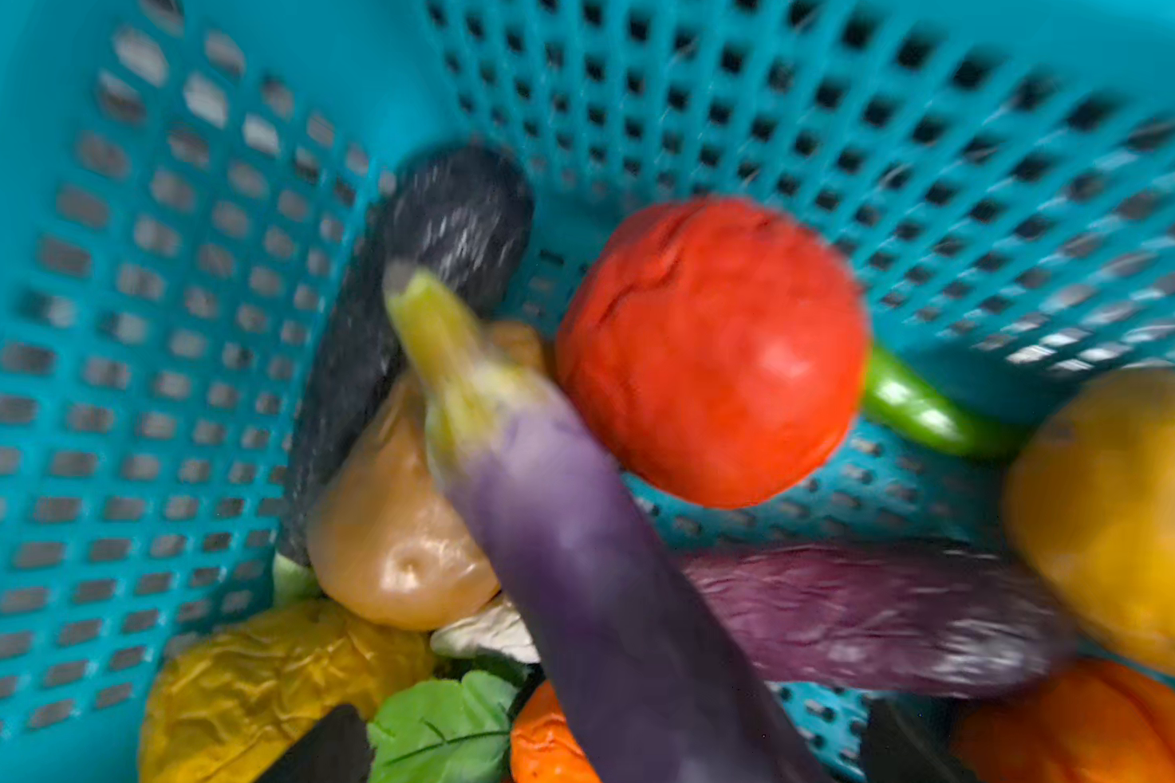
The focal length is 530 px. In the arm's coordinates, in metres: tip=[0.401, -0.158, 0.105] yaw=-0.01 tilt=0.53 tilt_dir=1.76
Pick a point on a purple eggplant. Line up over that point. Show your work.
Purple eggplant: pixel (605, 595)
Going straight down, the gripper lands at: (612, 735)
Gap right in the picture ≈ -0.002 m
Gap up in the picture ≈ 0.022 m
Picture right, in the arm's axes = (cos(yaw), sin(yaw)) = (cos(-0.01), sin(-0.01)) = (1.000, -0.010)
Picture up, in the arm's axes = (-sin(yaw), cos(yaw)) = (0.010, 1.000)
Move = gap right × picture right + gap up × picture up = -0.002 × (1.000, -0.010) + 0.022 × (0.010, 1.000) = (-0.002, 0.022) m
Goal = tip + move = (0.401, -0.158) + (-0.002, 0.022) = (0.399, -0.136) m
Length of the move = √((-0.002)² + 0.022²) = 0.022 m
Lined up before the move (within 0.02 m)? 0.022 ≥ 0.02, so no
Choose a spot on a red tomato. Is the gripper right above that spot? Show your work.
Red tomato: pixel (713, 353)
Going straight down, the gripper lands at: (612, 735)
Gap right in the picture ≈ 0.019 m
Gap up in the picture ≈ 0.066 m
Picture right, in the arm's axes = (cos(yaw), sin(yaw)) = (cos(-0.01), sin(-0.01)) = (1.000, -0.010)
Picture up, in the arm's axes = (-sin(yaw), cos(yaw)) = (0.010, 1.000)
Move = gap right × picture right + gap up × picture up = 0.019 × (1.000, -0.010) + 0.066 × (0.010, 1.000) = (0.020, 0.066) m
Goal = tip + move = (0.401, -0.158) + (0.020, 0.066) = (0.421, -0.092) m
Length of the move = √(0.020² + 0.066²) = 0.069 m
Lined up (within 0.02 m)? 0.069 ≥ 0.02, so no
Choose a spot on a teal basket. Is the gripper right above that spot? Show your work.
Teal basket: pixel (125, 296)
Going straight down, the gripper lands at: (612, 735)
Gap right in the picture ≈ -0.113 m
Gap up in the picture ≈ 0.081 m
Picture right, in the arm's axes = (cos(yaw), sin(yaw)) = (cos(-0.01), sin(-0.01)) = (1.000, -0.010)
Picture up, in the arm's axes = (-sin(yaw), cos(yaw)) = (0.010, 1.000)
Move = gap right × picture right + gap up × picture up = -0.113 × (1.000, -0.010) + 0.081 × (0.010, 1.000) = (-0.112, 0.082) m
Goal = tip + move = (0.401, -0.158) + (-0.112, 0.082) = (0.289, -0.076) m
Length of the move = √((-0.112)² + 0.082²) = 0.139 m
Lined up (within 0.02 m)? 0.139 ≥ 0.02, so no
